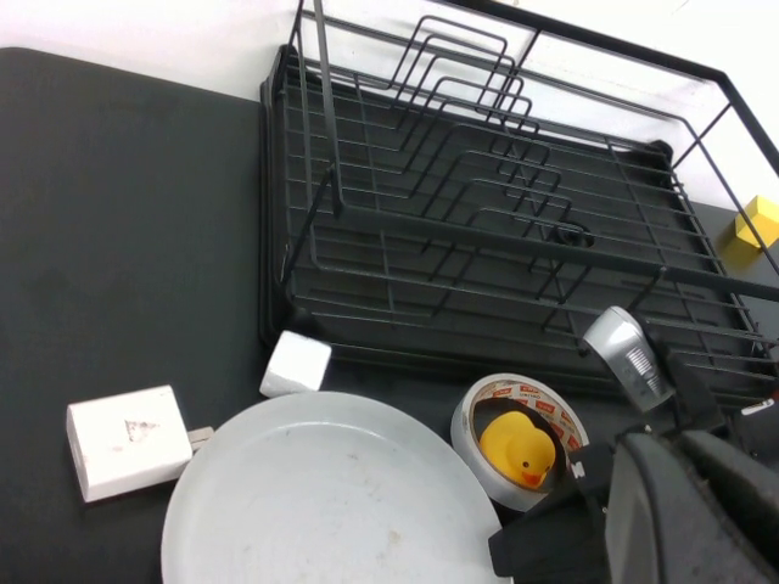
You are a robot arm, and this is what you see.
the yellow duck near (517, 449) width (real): 5.0 cm
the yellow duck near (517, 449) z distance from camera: 47.1 cm
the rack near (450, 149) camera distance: 70.5 cm
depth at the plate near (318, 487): 42.9 cm
